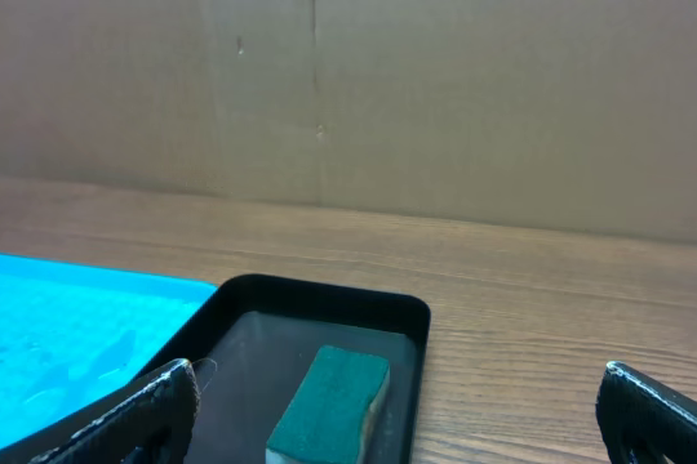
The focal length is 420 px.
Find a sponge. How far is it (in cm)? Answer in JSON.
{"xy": [323, 431], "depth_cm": 25.5}
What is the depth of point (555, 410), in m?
0.32
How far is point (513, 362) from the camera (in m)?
0.36
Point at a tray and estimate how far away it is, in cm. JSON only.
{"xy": [253, 335], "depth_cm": 37.3}
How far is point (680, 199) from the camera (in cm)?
59.0
